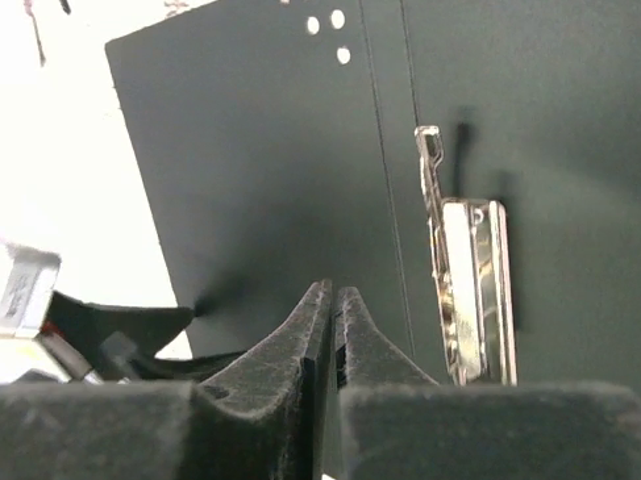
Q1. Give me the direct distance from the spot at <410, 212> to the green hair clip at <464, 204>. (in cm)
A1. Green hair clip not found.

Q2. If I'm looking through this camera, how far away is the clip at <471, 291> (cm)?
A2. Around 20.9 cm.

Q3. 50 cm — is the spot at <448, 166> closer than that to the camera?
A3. Yes.

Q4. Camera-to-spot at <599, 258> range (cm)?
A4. Around 17.7 cm.

